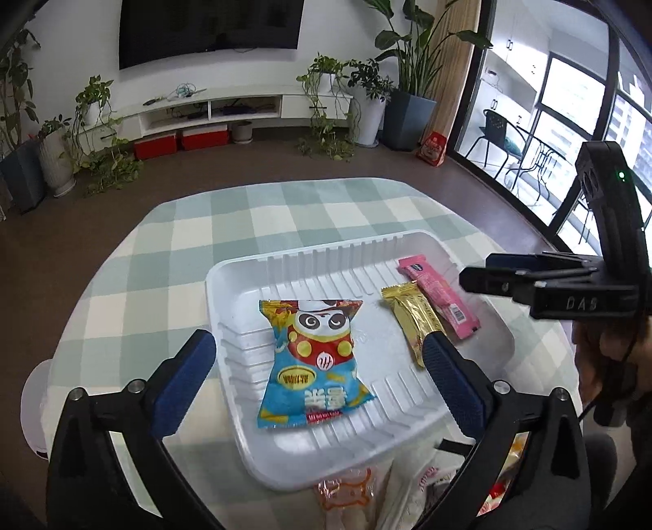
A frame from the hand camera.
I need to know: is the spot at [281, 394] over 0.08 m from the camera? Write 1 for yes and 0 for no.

1

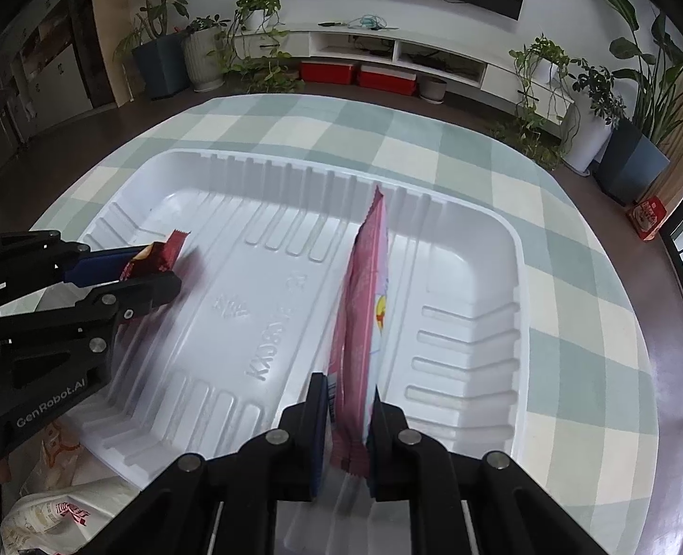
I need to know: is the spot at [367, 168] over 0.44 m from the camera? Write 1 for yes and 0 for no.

0

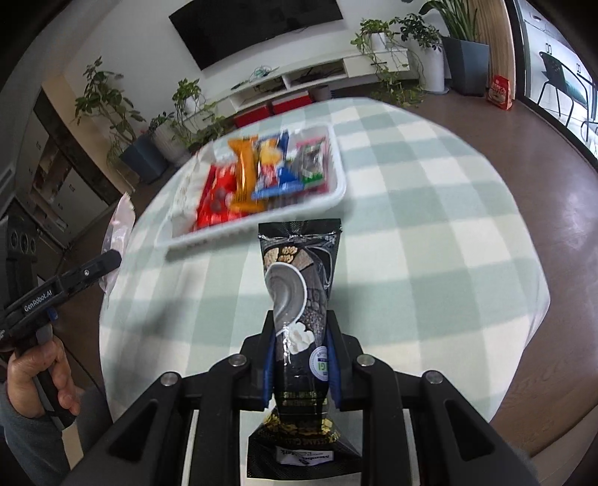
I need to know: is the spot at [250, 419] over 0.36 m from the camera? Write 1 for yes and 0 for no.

0

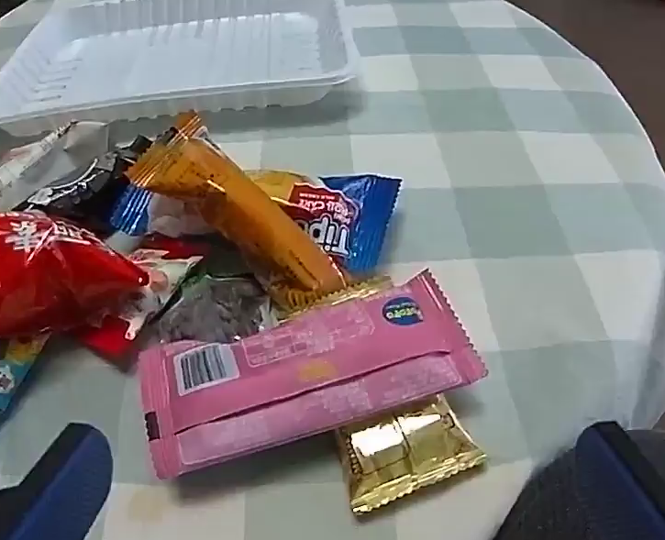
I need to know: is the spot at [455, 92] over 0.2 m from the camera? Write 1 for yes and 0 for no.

1

